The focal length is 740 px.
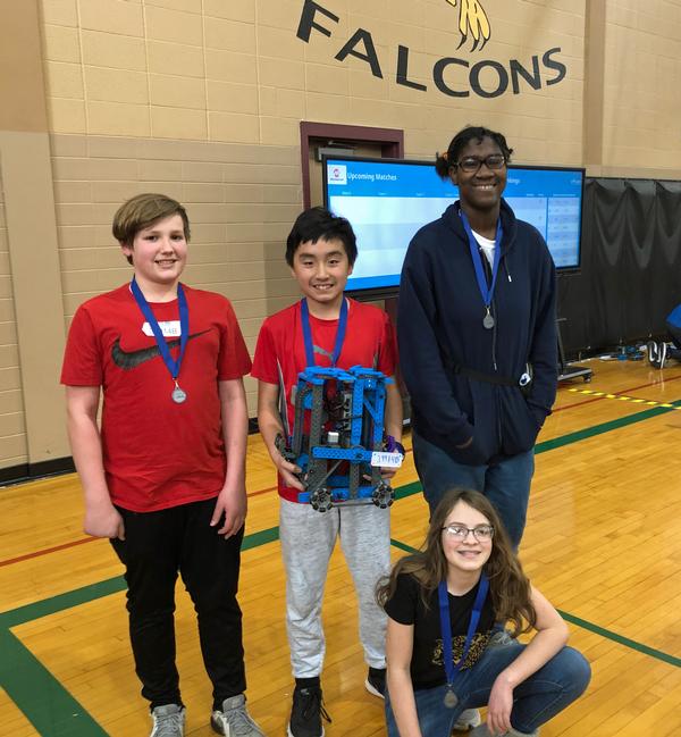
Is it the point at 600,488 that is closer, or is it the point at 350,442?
the point at 350,442

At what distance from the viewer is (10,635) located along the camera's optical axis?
8.48 feet

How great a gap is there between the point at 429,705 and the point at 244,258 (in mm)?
3841

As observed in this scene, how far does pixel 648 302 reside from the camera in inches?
327

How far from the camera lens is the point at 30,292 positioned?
4.22m

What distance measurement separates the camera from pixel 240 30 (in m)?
4.86

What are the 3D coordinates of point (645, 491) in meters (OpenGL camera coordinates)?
(1.60, -0.64, -3.87)

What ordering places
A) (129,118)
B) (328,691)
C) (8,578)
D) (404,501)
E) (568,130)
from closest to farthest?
(328,691) → (8,578) → (404,501) → (129,118) → (568,130)

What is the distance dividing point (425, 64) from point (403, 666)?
533 cm

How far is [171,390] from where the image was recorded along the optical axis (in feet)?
5.79

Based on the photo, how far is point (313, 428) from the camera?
69.2 inches

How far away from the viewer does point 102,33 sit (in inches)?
169

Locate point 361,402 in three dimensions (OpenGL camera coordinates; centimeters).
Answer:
(5, -8, -176)

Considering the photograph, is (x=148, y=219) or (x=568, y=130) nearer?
(x=148, y=219)

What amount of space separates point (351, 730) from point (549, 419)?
3.71m

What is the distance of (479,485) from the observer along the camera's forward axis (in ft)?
6.17

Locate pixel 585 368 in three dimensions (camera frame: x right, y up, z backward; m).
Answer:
(2.30, 0.00, -6.92)

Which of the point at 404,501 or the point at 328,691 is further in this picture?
the point at 404,501

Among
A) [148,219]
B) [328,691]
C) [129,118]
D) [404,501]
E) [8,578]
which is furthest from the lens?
[129,118]

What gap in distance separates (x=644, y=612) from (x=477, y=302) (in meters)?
1.51

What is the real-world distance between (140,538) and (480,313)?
3.24 feet

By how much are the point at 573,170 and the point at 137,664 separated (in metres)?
5.97

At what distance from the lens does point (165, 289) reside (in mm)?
1795
